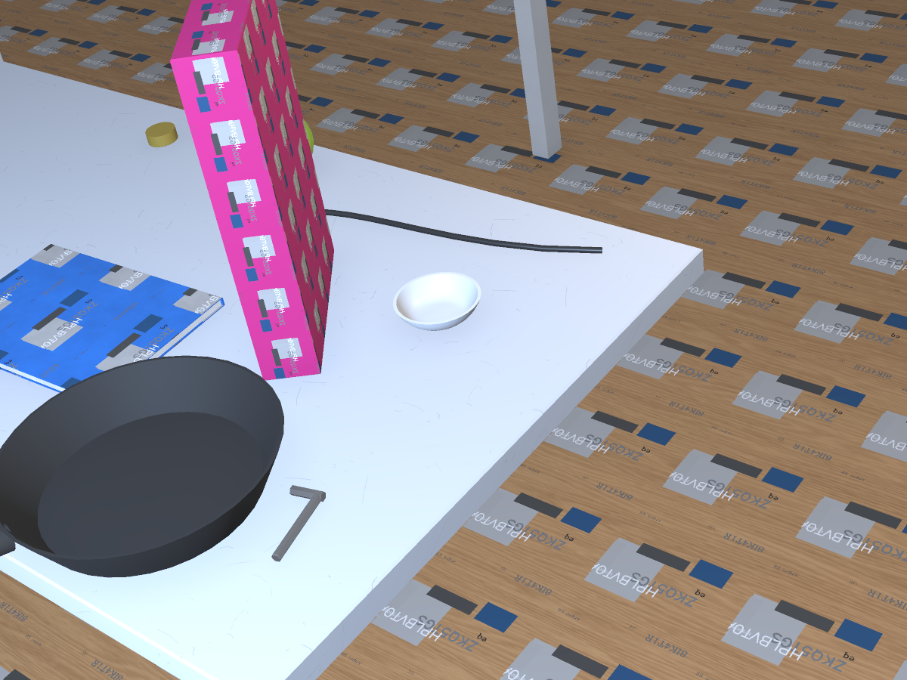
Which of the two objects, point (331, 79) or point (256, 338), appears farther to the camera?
point (331, 79)

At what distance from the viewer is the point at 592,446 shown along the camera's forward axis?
6.923 ft

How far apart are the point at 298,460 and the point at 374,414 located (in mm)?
78

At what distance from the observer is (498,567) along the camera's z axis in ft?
6.36

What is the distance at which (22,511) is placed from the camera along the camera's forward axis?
3.605 ft

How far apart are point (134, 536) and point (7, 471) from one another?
12.7 centimetres

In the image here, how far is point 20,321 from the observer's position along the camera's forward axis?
4.381ft

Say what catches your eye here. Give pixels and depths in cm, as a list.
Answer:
- bowl (437, 301): 127.1 cm
- book (90, 316): 132.4 cm

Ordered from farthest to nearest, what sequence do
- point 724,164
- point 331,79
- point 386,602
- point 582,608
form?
point 331,79, point 724,164, point 582,608, point 386,602

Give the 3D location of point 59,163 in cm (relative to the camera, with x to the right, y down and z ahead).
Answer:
(-46.2, -20.7, 161.1)

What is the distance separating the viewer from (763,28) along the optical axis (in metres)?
3.15

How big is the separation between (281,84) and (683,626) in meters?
0.97

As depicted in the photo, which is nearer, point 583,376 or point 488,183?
point 583,376

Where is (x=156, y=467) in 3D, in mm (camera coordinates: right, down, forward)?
(-246, 105, 1139)

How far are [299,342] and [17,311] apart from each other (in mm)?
336

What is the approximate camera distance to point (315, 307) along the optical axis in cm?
122.7

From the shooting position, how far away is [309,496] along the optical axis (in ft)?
3.55

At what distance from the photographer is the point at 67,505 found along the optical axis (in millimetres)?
1117
